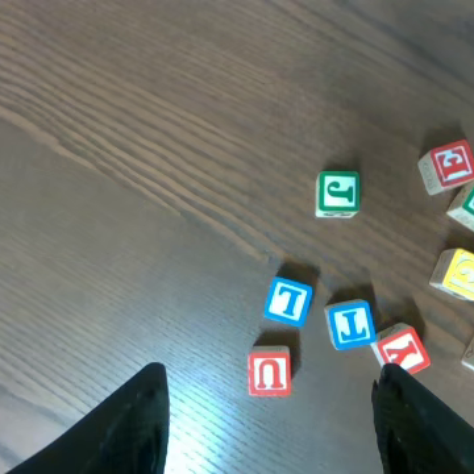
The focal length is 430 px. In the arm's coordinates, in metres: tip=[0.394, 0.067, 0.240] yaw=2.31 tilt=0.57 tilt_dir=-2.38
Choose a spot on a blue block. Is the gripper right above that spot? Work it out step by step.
Blue block: at (289, 296)
Spot straight below the gripper: (269, 318)
Error right in the image ≈ 0.013 m
Error up in the image ≈ 0.016 m
Image right, in the arm's axes = (cos(yaw), sin(yaw)) = (cos(2.31), sin(2.31)) = (-0.674, 0.739)
Image up, in the arm's axes = (-sin(yaw), cos(yaw)) = (-0.739, -0.674)
Move = error right * image right + error up * image up = 0.013 * (-0.674, 0.739) + 0.016 * (-0.739, -0.674) = (-0.021, -0.001) m
Target = tip + move = (0.394, 0.067) + (-0.021, -0.001) = (0.373, 0.066) m
Distance to move = sqrt((-0.021)^2 + (-0.001)^2) = 0.021 m
Lined up (within 0.02 m)? 0.021 >= 0.02, so no
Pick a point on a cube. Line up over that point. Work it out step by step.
Cube: at (462, 275)
Spot straight below the gripper: (269, 318)
Error right in the image ≈ 0.139 m
Error up in the image ≈ 0.033 m
Image right, in the arm's axes = (cos(yaw), sin(yaw)) = (cos(2.31), sin(2.31)) = (-0.674, 0.739)
Image up, in the arm's axes = (-sin(yaw), cos(yaw)) = (-0.739, -0.674)
Move = error right * image right + error up * image up = 0.139 * (-0.674, 0.739) + 0.033 * (-0.739, -0.674) = (-0.118, 0.080) m
Target = tip + move = (0.394, 0.067) + (-0.118, 0.080) = (0.276, 0.147) m
Distance to move = sqrt((-0.118)^2 + 0.080^2) = 0.143 m
Already lined up (within 0.02 m)? 0.143 >= 0.02, so no
